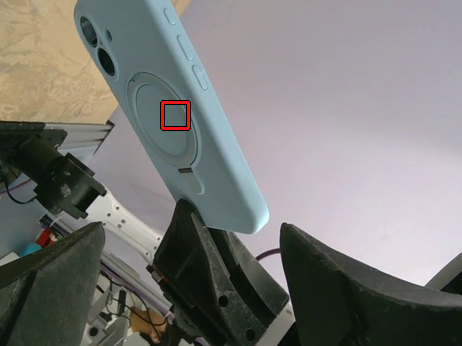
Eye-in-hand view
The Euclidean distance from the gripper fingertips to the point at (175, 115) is 6 cm.
